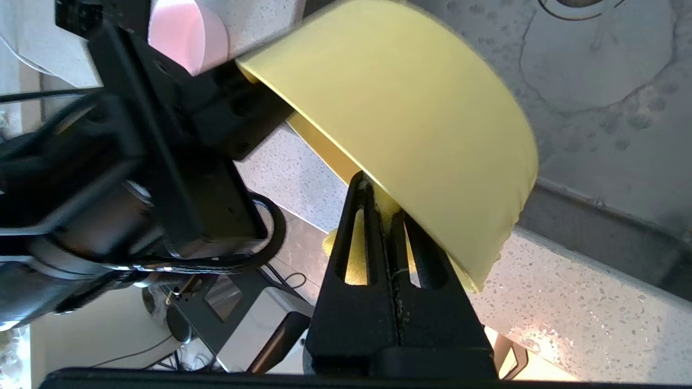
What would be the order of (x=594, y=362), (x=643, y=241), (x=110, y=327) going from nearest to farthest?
(x=594, y=362)
(x=643, y=241)
(x=110, y=327)

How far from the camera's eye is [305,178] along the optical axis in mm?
431

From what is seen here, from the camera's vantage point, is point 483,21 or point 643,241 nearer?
point 643,241

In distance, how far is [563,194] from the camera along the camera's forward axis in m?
0.468

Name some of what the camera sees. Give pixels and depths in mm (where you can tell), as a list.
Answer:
- pink bowl [186,32]: 490 mm
- sponge [330,247]

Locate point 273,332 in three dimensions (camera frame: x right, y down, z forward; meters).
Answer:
(-0.103, 0.194, 0.489)

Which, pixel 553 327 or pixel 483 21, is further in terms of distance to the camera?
pixel 483 21

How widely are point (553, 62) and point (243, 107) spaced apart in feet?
1.570

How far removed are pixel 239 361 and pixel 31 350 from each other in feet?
3.863

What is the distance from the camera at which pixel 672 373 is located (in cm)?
27.0

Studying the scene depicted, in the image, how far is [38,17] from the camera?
759 millimetres

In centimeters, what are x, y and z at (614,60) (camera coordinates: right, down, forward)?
(33.9, -17.0, 43.7)

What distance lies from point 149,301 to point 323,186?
183.5 cm

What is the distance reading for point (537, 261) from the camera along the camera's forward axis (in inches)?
12.07

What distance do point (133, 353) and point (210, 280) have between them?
142.8 cm

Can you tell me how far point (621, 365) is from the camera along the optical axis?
28.6cm

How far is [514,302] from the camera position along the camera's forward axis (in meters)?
0.322

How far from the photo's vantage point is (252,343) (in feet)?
1.640
